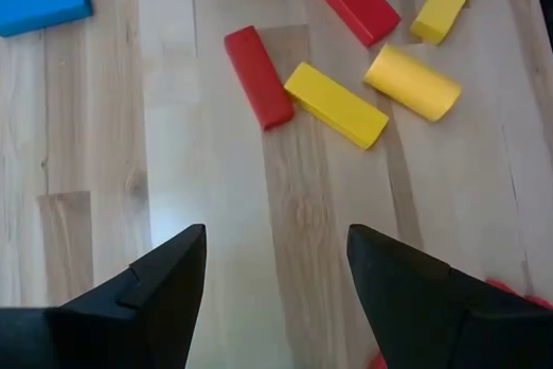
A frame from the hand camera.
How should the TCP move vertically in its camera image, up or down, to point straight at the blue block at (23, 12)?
up
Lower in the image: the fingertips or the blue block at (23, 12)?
the fingertips
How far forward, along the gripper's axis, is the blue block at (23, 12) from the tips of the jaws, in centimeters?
19
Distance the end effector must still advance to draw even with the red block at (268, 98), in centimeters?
16
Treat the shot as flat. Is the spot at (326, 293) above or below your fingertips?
below
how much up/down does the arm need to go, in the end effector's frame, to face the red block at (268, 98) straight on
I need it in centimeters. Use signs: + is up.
3
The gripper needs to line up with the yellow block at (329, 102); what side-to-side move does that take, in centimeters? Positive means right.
5
